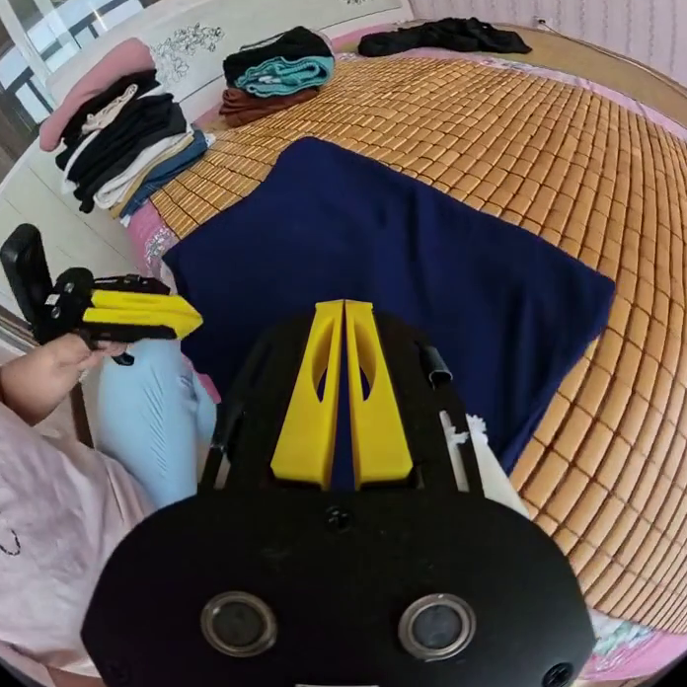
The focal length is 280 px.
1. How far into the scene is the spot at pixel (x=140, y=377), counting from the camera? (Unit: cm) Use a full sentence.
The camera is separated from the spot at pixel (x=140, y=377) by 37.8 centimeters.
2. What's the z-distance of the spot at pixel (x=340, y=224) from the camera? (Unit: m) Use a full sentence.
The spot at pixel (x=340, y=224) appears at a camera distance of 0.298 meters.
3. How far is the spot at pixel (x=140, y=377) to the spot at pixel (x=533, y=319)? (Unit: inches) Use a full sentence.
The vector from the spot at pixel (x=140, y=377) to the spot at pixel (x=533, y=319) has a length of 20.5 inches.
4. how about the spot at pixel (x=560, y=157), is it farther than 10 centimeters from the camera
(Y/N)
Y.
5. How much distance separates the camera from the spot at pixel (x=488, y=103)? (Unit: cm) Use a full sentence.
The z-distance from the camera to the spot at pixel (x=488, y=103) is 35.4 centimeters.
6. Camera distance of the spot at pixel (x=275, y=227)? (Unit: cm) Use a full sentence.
The spot at pixel (x=275, y=227) is at a depth of 32.4 centimeters.
